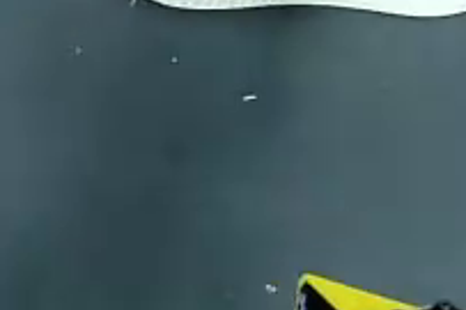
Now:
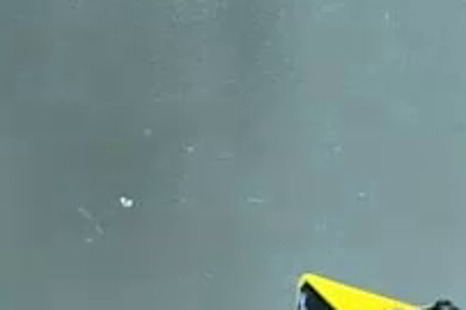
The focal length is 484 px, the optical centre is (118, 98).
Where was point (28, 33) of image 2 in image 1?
[193, 132]
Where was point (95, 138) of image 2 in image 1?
[247, 230]
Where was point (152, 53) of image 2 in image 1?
[301, 155]
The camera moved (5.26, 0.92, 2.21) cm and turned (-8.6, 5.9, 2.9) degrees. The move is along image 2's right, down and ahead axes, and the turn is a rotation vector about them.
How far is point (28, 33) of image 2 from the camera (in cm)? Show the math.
In image 1: (193, 132)
Lens distortion: small
Corrected for the turn = (193, 132) rotated by (8.6, -5.9, -2.9) degrees = (142, 57)
Shift in x = 142 − 28 = 114 px
Pixels from centre = 142 − 118 = 24 px
Depth = (focal length × move right − pixels from centre × move ahead) / shift = (484 × 5.26 − 24 × 2.21) / 114 = (2545.84 − 53.04) / 114 = 2492.8 / 114 = 21.9 cm
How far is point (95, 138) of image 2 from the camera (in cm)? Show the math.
In image 1: (247, 230)
Lens distortion: too large to triangulate
Estimated depth ≈ 21.7 cm
